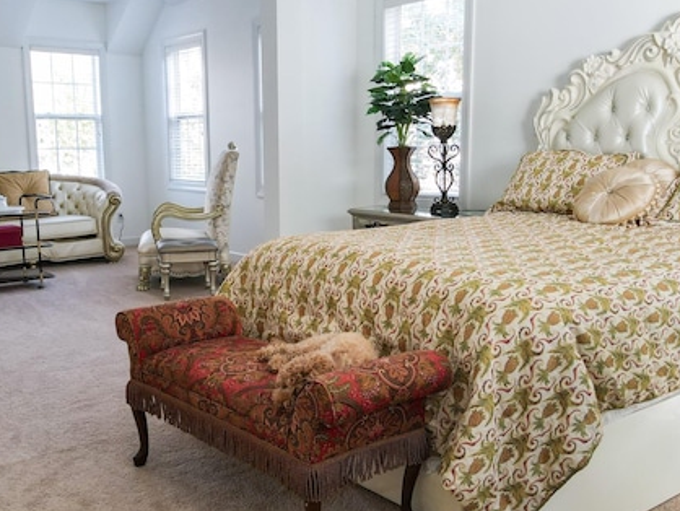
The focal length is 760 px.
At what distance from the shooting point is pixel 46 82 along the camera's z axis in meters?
8.27

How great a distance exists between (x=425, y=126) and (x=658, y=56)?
1.67 metres

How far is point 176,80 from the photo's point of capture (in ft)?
27.0

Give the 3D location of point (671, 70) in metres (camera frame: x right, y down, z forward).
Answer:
(1.76, -0.98, 4.18)

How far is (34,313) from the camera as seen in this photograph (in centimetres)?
541

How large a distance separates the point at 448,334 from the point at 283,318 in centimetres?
87

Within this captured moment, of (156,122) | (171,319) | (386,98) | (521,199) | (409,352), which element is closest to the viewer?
(409,352)

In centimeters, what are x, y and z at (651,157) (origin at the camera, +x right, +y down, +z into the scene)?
(169, -53, 424)

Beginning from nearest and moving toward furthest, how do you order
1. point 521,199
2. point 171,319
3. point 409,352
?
1. point 409,352
2. point 171,319
3. point 521,199

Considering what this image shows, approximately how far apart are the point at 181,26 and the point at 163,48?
0.47 m

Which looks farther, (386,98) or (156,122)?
(156,122)

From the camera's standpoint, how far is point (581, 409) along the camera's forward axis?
224 cm

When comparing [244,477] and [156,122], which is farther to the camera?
[156,122]

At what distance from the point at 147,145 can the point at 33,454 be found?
6417 millimetres

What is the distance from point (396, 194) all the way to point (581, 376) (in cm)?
316

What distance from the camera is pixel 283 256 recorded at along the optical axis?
10.3 feet

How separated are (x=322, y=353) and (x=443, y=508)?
0.64 meters

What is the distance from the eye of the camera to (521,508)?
2.24 m

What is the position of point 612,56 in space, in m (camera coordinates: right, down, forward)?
(1.55, -1.13, 4.46)

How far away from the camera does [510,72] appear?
16.5 ft

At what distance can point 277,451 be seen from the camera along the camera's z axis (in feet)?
7.19

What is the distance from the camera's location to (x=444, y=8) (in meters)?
5.40

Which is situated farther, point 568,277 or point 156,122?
point 156,122
